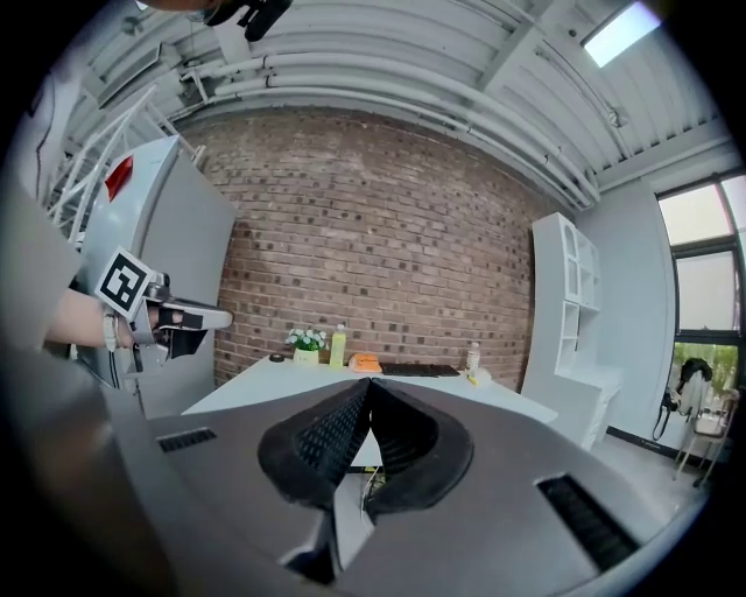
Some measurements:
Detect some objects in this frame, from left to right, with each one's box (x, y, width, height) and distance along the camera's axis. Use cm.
- potted white flower plant: [286, 329, 40, 36], 78.1 cm
- green bottle: [330, 324, 16, 44], 82.4 cm
- black keyboard: [380, 363, 79, 14], 86.9 cm
- white bottle: [466, 342, 14, 33], 93.4 cm

